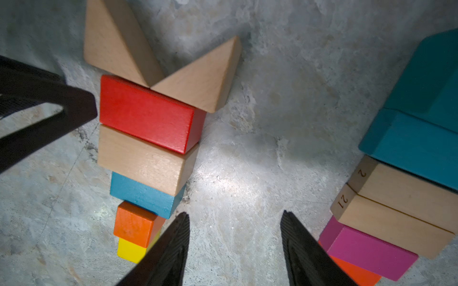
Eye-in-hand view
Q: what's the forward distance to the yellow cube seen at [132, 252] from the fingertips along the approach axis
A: 2 centimeters.
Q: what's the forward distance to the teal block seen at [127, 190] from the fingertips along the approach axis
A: 3 centimeters.
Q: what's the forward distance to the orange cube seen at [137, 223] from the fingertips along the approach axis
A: 2 centimeters.
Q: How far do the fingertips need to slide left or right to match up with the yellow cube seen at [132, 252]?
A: Left: 8 centimeters.
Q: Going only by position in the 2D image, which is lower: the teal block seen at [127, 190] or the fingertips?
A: The fingertips.
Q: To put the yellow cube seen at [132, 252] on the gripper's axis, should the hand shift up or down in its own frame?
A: Down.
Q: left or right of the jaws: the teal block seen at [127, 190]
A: Left.
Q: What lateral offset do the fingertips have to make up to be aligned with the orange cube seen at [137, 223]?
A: Left: 7 centimeters.
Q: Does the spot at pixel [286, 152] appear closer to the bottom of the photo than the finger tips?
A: No.
